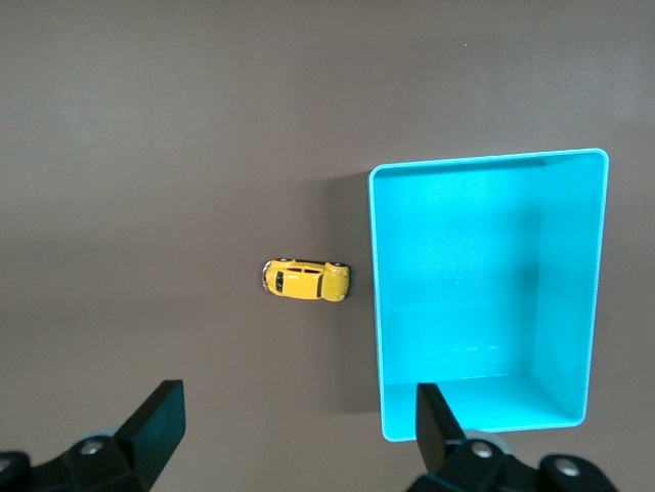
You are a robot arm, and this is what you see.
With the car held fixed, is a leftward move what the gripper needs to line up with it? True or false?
true
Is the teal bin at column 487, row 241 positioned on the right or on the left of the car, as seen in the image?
right
